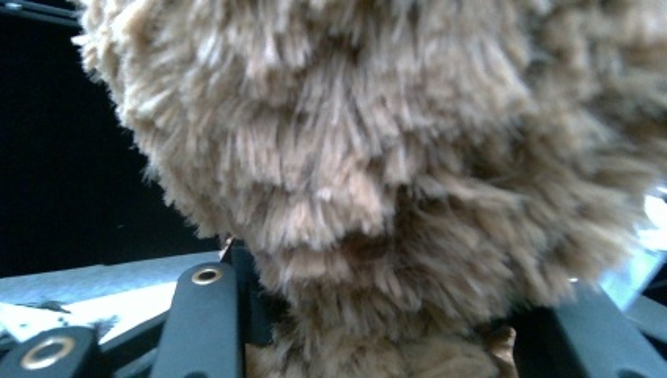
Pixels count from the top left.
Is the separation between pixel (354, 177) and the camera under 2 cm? no
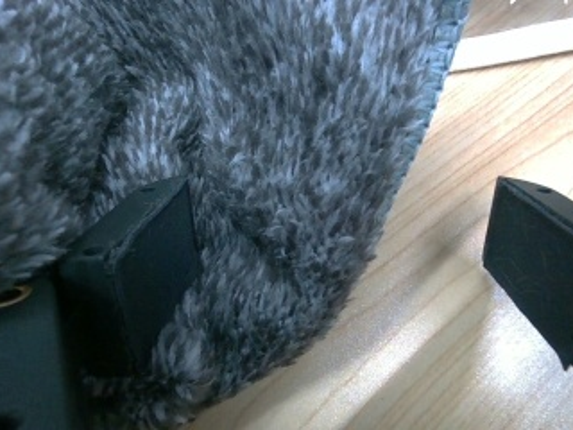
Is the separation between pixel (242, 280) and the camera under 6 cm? no
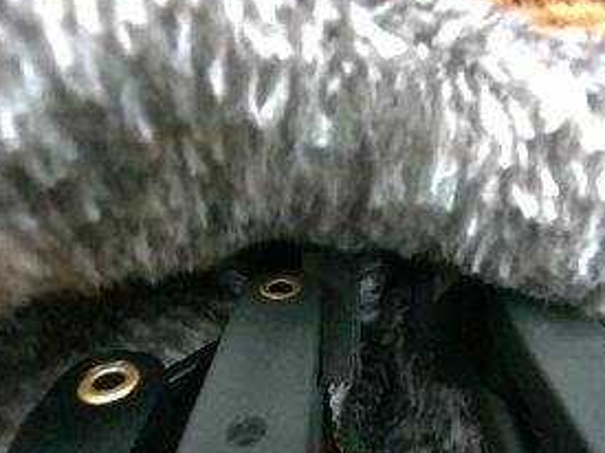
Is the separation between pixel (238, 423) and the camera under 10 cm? yes
